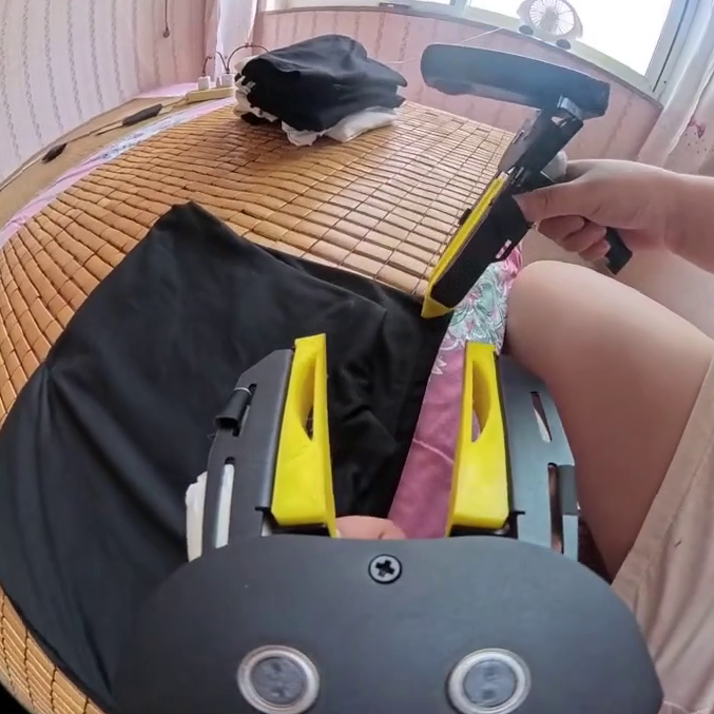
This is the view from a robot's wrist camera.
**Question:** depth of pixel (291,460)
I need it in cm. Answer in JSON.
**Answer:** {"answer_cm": 7.5}

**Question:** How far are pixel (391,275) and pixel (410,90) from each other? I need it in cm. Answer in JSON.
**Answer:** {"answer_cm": 158.4}

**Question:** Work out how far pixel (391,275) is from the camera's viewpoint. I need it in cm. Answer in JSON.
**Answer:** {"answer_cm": 30.0}

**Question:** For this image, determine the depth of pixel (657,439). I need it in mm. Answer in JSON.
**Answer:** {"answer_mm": 144}

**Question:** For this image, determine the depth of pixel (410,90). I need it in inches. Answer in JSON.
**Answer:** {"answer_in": 45.7}

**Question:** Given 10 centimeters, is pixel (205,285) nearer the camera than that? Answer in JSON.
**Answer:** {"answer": false}

